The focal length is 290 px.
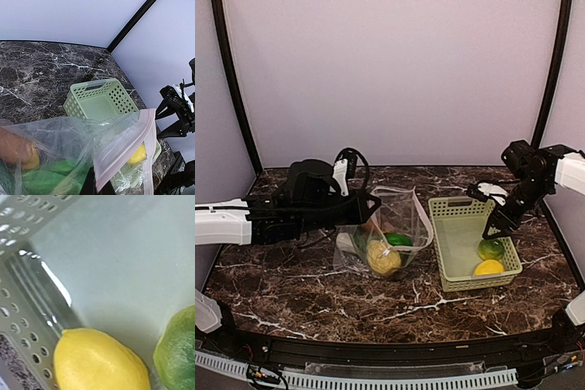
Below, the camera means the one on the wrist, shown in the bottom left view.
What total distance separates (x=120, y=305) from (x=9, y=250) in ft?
0.34

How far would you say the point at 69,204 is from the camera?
0.23 metres

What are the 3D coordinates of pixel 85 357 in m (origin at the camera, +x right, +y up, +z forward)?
(-0.009, -0.046, 0.201)

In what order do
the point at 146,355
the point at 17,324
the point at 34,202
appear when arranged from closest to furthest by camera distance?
the point at 34,202, the point at 17,324, the point at 146,355

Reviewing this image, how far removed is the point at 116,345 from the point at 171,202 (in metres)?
0.12

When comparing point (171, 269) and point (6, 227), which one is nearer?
point (6, 227)

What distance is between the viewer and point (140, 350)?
238mm

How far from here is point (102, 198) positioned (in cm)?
22.4

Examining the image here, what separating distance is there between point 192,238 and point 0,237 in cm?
14.7

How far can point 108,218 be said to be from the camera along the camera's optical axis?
0.741 ft

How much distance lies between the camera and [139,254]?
0.23m

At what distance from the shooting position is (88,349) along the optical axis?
0.20 m

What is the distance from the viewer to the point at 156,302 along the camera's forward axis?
22.9 centimetres

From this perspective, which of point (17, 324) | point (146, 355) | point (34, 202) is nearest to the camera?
point (34, 202)

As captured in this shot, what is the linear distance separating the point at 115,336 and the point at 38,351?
66mm

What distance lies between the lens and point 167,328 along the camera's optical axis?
19.9cm

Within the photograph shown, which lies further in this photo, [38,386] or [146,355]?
[146,355]

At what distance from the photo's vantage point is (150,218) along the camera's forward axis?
0.22m

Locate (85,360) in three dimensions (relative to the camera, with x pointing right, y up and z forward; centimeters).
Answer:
(-0.9, -4.8, 20.1)

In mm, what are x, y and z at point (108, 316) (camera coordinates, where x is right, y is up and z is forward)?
(9, -20, 239)

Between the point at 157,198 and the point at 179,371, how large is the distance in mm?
132

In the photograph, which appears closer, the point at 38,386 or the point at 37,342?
the point at 38,386
